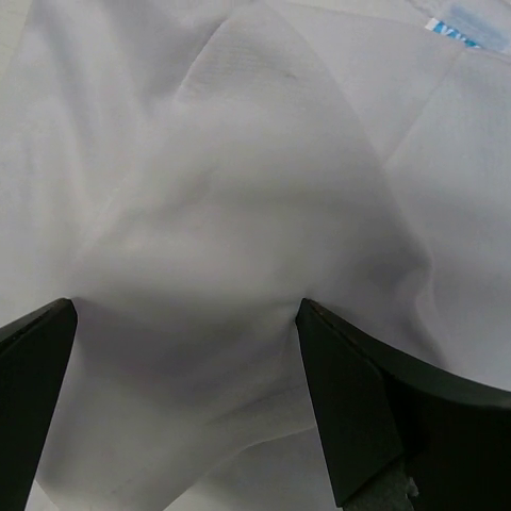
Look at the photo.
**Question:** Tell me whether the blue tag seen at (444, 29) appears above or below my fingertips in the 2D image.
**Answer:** Above.

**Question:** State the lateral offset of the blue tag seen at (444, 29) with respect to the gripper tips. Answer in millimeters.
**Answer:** Right by 80 mm.

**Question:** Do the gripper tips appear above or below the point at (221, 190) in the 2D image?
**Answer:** Below.

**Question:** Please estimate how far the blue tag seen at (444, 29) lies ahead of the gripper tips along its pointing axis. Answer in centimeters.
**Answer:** 5.4 cm.

